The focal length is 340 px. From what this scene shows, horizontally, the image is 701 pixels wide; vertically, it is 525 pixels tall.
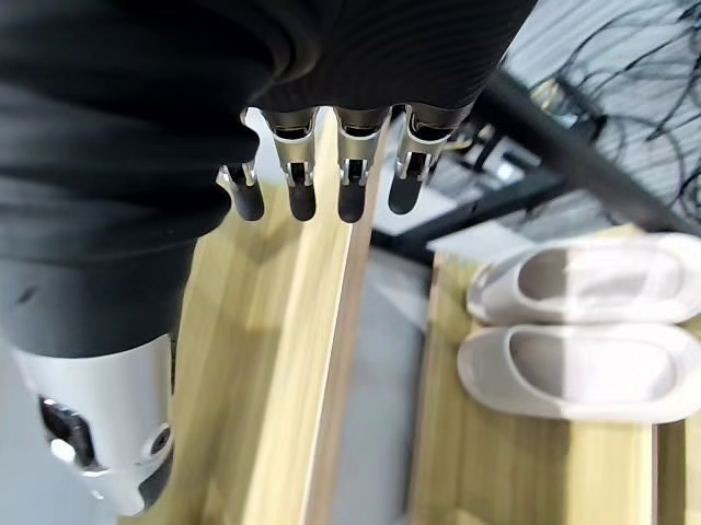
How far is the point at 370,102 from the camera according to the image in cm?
8.3

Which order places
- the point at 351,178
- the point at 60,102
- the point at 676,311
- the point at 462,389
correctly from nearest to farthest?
the point at 60,102 → the point at 351,178 → the point at 676,311 → the point at 462,389

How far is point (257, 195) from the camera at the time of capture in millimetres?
159

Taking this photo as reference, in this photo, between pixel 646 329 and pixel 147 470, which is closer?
pixel 147 470

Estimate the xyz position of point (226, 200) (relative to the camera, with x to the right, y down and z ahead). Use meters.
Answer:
(-0.021, -0.015, 0.067)

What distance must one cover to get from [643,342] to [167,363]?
1.506 ft

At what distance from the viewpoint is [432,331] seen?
52.0 cm

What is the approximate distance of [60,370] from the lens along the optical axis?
6.2 cm

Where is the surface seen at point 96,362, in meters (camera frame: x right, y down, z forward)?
(-0.043, 0.015, 0.064)

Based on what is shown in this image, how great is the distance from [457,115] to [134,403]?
107mm

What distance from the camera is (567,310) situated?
40.6cm

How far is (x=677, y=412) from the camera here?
1.064 feet

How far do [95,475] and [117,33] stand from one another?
0.085 metres

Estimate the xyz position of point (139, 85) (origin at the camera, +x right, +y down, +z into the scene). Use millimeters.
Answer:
(-25, -25, 45)

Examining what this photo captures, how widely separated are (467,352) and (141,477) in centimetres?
46.2

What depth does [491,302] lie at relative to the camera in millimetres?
471

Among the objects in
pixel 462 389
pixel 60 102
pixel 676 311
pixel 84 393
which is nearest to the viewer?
pixel 60 102

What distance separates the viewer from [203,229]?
0.064m

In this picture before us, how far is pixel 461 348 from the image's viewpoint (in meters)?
0.493

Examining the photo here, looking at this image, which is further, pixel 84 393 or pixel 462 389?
pixel 462 389

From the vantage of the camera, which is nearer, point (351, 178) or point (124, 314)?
point (124, 314)

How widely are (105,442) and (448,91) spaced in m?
0.108

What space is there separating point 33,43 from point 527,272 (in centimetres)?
48.7
